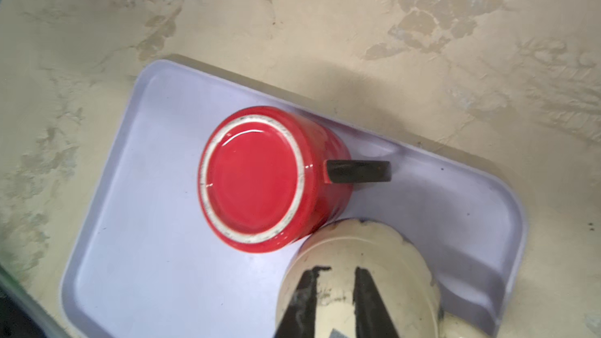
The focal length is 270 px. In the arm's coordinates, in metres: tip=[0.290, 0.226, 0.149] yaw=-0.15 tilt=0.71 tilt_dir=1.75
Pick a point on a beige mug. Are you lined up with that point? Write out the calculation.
Beige mug: at (398, 274)
Going straight down, the gripper lands at: (360, 255)
Error right in the image ≈ 0.019 m
Error up in the image ≈ -0.008 m
Image right, in the arm's axes = (cos(yaw), sin(yaw)) = (cos(-0.15), sin(-0.15)) = (0.989, -0.149)
Image up, in the arm's axes = (-sin(yaw), cos(yaw)) = (0.149, 0.989)
Move = error right × image right + error up × image up = 0.019 × (0.989, -0.149) + (-0.008) × (0.149, 0.989) = (0.018, -0.011) m
New position = tip + move = (0.290, 0.226) + (0.018, -0.011) = (0.308, 0.215) m
Length of the move = √(0.018² + (-0.011)²) = 0.021 m
Lined up (within 0.02 m)? 0.021 ≥ 0.02, so no
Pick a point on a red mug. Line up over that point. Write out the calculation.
Red mug: at (262, 176)
Going straight down, the gripper lands at: (360, 255)
Error right in the image ≈ -0.055 m
Error up in the image ≈ 0.039 m
Image right, in the arm's axes = (cos(yaw), sin(yaw)) = (cos(-0.15), sin(-0.15)) = (0.989, -0.149)
Image up, in the arm's axes = (-sin(yaw), cos(yaw)) = (0.149, 0.989)
Move = error right × image right + error up × image up = -0.055 × (0.989, -0.149) + 0.039 × (0.149, 0.989) = (-0.049, 0.047) m
New position = tip + move = (0.290, 0.226) + (-0.049, 0.047) = (0.241, 0.273) m
Length of the move = √((-0.049)² + 0.047²) = 0.068 m
Lined up before moving (within 0.02 m)? 0.068 ≥ 0.02, so no
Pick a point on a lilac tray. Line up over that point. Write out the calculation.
Lilac tray: at (140, 274)
Going straight down, the gripper lands at: (360, 255)
Error right in the image ≈ -0.237 m
Error up in the image ≈ -0.044 m
Image right, in the arm's axes = (cos(yaw), sin(yaw)) = (cos(-0.15), sin(-0.15)) = (0.989, -0.149)
Image up, in the arm's axes = (-sin(yaw), cos(yaw)) = (0.149, 0.989)
Move = error right × image right + error up × image up = -0.237 × (0.989, -0.149) + (-0.044) × (0.149, 0.989) = (-0.241, -0.008) m
New position = tip + move = (0.290, 0.226) + (-0.241, -0.008) = (0.049, 0.218) m
Length of the move = √((-0.241)² + (-0.008)²) = 0.241 m
Lined up before moving (within 0.02 m)? 0.241 ≥ 0.02, so no
